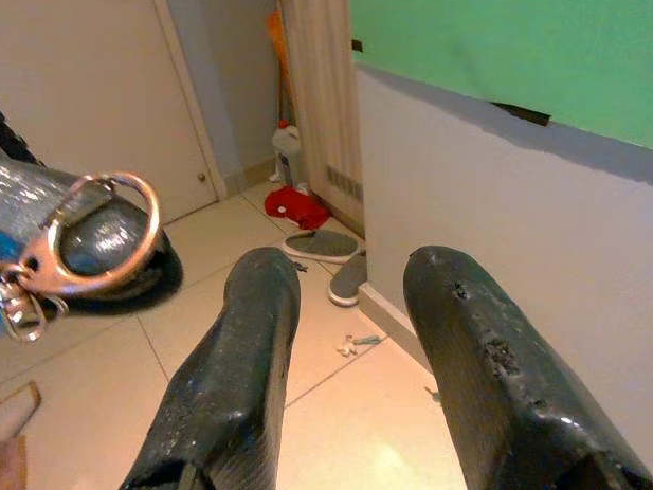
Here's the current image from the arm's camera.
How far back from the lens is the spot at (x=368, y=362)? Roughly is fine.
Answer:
102 centimeters
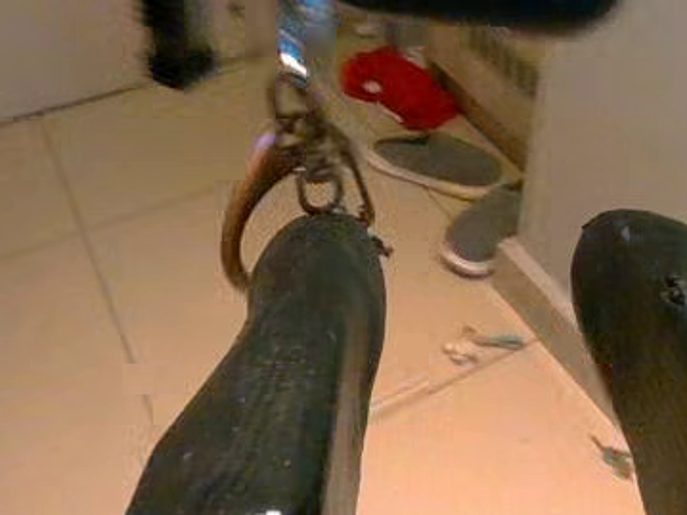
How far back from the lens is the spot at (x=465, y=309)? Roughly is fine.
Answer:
109 centimeters
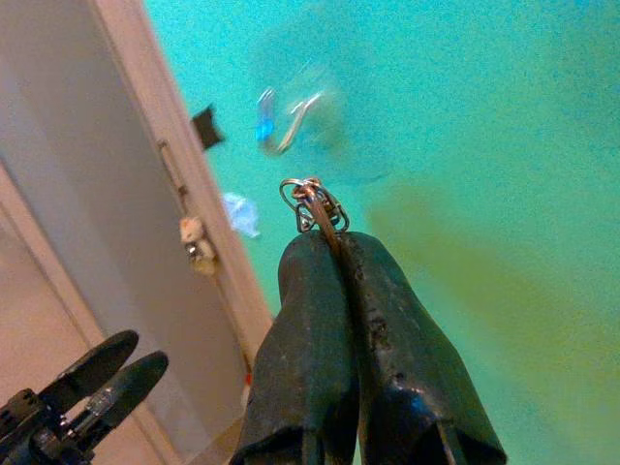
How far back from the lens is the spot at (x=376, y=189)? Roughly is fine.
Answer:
13 centimeters
